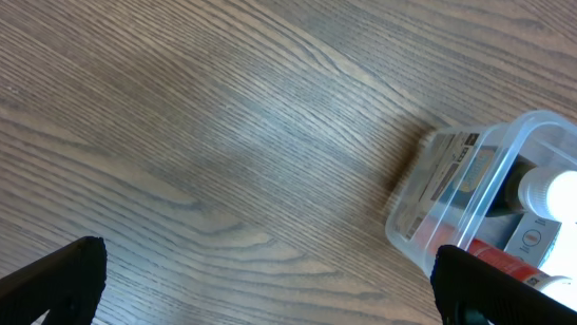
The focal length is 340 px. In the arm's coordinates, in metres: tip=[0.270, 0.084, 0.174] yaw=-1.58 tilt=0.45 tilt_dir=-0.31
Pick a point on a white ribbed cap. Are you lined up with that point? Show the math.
White ribbed cap: pixel (556, 192)
Where the gripper would land: (234, 171)
Error right in the picture ≈ 0.170 m
Error up in the picture ≈ 0.002 m
Picture right, in the arm's axes = (cos(yaw), sin(yaw)) = (cos(-1.58), sin(-1.58)) = (-0.009, -1.000)
Picture up, in the arm's axes = (-sin(yaw), cos(yaw)) = (1.000, -0.009)
Move = error right * picture right + error up * picture up = 0.170 * (-0.009, -1.000) + 0.002 * (1.000, -0.009) = (0.000, -0.170) m
Goal = tip + move = (0.270, 0.084) + (0.000, -0.170) = (0.270, -0.086) m
Distance to move = sqrt(0.000^2 + (-0.170)^2) = 0.170 m
Lined up (within 0.02 m)? 0.170 >= 0.02, so no
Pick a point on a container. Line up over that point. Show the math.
Container: pixel (469, 154)
Where the gripper would land: (234, 171)
Error right in the picture ≈ 0.154 m
Error up in the picture ≈ 0.019 m
Picture right, in the arm's axes = (cos(yaw), sin(yaw)) = (cos(-1.58), sin(-1.58)) = (-0.009, -1.000)
Picture up, in the arm's axes = (-sin(yaw), cos(yaw)) = (1.000, -0.009)
Move = error right * picture right + error up * picture up = 0.154 * (-0.009, -1.000) + 0.019 * (1.000, -0.009) = (0.018, -0.154) m
Goal = tip + move = (0.270, 0.084) + (0.018, -0.154) = (0.288, -0.070) m
Distance to move = sqrt(0.018^2 + (-0.154)^2) = 0.155 m
Lined up before moving (within 0.02 m)? 0.155 >= 0.02, so no
